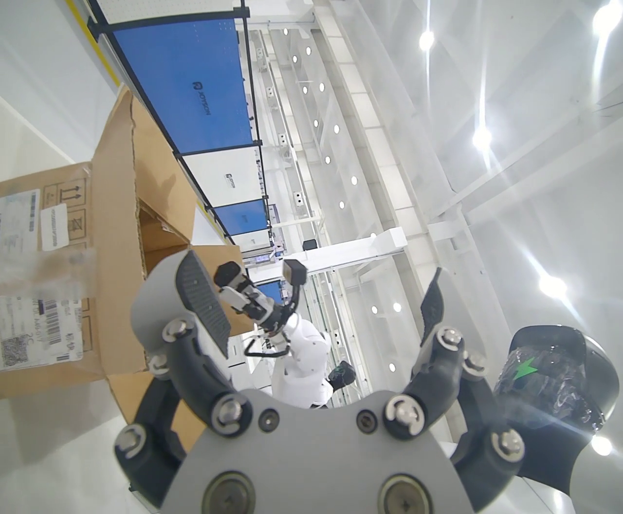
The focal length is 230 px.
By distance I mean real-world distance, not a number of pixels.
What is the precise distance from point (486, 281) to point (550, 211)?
1.602 metres

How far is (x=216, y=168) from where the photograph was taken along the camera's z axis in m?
3.122

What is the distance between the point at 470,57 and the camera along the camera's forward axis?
3680 millimetres

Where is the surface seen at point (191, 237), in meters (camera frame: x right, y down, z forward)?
(-0.293, -0.045, 0.532)

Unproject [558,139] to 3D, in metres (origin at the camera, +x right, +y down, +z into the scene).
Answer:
(3.473, -1.688, 3.036)

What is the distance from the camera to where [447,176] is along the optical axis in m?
4.650

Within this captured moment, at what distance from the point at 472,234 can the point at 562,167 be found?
1.758 m

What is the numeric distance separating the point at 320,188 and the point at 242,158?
15.357 feet

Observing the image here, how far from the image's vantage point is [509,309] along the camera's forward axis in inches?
164.04

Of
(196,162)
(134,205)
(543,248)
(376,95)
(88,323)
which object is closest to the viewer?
(134,205)

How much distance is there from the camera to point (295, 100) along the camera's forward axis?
7.475 metres

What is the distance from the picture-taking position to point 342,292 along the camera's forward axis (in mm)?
7429

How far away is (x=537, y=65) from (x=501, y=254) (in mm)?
2977

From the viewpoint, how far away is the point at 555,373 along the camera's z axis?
351 mm

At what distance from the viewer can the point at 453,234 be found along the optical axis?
15.794 feet

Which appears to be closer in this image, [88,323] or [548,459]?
[88,323]

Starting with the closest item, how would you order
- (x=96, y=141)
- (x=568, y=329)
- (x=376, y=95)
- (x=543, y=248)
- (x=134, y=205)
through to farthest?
(x=134, y=205) → (x=568, y=329) → (x=96, y=141) → (x=543, y=248) → (x=376, y=95)

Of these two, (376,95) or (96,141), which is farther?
(376,95)

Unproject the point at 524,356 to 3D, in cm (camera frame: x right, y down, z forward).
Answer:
(39.4, 19.0, 41.8)

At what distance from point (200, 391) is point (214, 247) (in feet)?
1.839

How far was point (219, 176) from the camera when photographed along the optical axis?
3.294 metres

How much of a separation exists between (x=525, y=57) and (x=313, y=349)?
5096mm

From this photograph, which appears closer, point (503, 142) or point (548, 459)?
point (548, 459)
